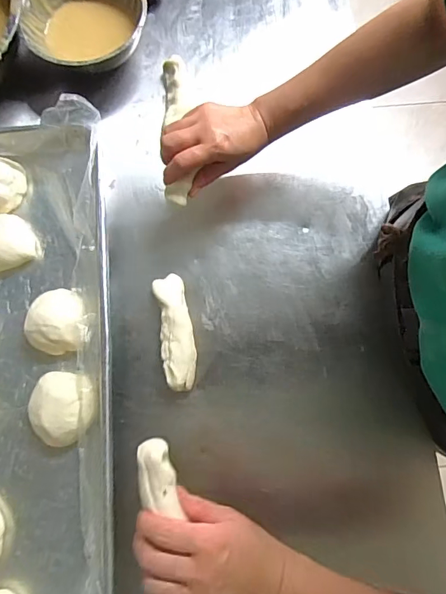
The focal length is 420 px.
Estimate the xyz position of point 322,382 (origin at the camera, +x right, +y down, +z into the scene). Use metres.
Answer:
(0.121, 0.099, 0.523)

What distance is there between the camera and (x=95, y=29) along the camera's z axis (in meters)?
0.574

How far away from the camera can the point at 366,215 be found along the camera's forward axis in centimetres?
53.7

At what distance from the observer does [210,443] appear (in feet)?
1.701

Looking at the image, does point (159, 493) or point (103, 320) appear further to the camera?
point (103, 320)

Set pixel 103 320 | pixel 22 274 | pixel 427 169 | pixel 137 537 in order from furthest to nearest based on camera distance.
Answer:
pixel 427 169 > pixel 22 274 > pixel 103 320 > pixel 137 537

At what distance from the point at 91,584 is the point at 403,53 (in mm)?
613

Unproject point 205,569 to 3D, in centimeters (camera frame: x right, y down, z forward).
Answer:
(-1.2, 21.1, 37.3)

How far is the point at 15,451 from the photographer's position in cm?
52.7

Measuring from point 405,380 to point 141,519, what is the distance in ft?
1.054

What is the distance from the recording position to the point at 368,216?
0.536 m

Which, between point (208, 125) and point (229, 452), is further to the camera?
point (229, 452)

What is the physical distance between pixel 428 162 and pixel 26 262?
155.5 cm

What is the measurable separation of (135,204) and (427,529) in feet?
1.865

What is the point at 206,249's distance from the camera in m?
0.542

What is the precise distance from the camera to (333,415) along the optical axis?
54.5 centimetres

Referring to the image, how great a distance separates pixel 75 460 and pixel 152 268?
23.1 centimetres

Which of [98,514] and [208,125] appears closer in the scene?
[208,125]

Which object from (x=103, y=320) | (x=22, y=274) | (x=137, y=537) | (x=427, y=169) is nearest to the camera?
(x=137, y=537)

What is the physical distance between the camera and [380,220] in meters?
0.539

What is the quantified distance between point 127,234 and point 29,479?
0.297m

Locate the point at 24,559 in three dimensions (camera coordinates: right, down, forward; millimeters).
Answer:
(-210, 274, 516)

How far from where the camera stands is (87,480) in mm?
507
